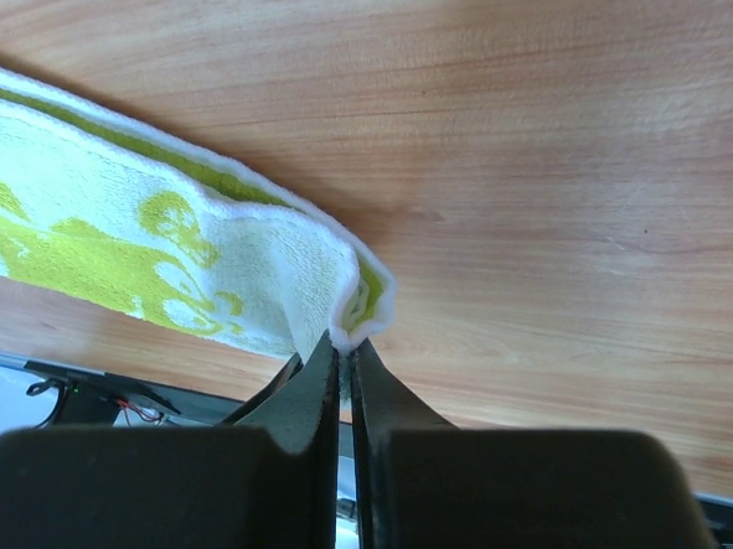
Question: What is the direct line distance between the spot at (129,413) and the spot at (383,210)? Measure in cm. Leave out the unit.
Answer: 53.0

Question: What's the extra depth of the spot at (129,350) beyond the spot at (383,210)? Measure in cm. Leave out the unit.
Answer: 23.8

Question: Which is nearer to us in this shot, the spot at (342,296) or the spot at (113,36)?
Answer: spot at (113,36)

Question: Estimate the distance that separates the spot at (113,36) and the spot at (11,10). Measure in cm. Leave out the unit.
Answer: 2.6

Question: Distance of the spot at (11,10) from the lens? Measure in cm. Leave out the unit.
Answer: 10.8

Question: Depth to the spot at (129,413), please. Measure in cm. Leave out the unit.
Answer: 54.8

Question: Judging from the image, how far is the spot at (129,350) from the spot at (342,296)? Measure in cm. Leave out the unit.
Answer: 30.4

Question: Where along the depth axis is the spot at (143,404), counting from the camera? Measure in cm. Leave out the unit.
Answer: 52.9

